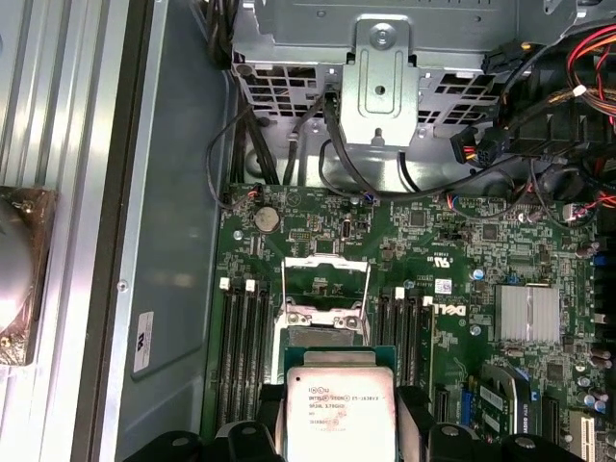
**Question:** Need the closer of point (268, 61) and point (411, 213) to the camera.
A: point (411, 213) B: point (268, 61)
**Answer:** B

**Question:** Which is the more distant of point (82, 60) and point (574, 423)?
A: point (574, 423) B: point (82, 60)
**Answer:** B

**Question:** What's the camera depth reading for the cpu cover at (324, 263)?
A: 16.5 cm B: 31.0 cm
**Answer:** B

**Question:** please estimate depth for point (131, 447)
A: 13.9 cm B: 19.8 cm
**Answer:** B

